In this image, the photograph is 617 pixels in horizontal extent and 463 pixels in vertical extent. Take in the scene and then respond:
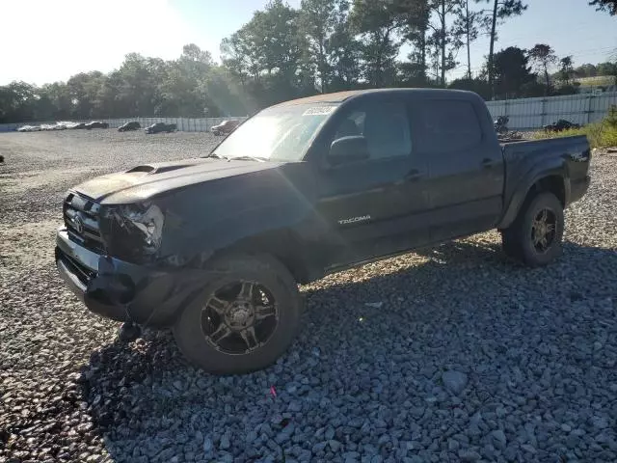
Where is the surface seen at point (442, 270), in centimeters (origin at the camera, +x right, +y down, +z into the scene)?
(159, 46, 555)

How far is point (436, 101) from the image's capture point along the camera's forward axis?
15.7 feet

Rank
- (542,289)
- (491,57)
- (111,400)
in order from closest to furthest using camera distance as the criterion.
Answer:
(111,400)
(542,289)
(491,57)

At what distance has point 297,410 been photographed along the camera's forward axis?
3.12 m

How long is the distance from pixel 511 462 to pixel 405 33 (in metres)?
55.9

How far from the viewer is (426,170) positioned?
14.5 ft

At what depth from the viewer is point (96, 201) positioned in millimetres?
3365

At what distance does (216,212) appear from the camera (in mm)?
3281

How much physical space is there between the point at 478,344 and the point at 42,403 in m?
3.31

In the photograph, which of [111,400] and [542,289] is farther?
[542,289]

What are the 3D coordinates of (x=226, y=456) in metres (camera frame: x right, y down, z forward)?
(-0.48, 1.31, 2.73)

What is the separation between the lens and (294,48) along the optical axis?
7262 cm

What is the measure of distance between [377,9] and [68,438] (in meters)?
56.6

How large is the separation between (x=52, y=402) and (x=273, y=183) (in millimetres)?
2226

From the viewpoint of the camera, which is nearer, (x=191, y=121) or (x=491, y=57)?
(x=491, y=57)

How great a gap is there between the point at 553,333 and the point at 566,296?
0.92 m

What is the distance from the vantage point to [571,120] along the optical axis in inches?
1125

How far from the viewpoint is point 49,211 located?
35.7 feet

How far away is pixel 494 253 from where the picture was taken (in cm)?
611

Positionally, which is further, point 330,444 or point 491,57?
point 491,57

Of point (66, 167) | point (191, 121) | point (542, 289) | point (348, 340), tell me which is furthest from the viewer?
point (191, 121)

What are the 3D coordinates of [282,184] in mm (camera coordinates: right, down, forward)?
(-196, -359, 3615)

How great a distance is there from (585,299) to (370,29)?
5507 cm
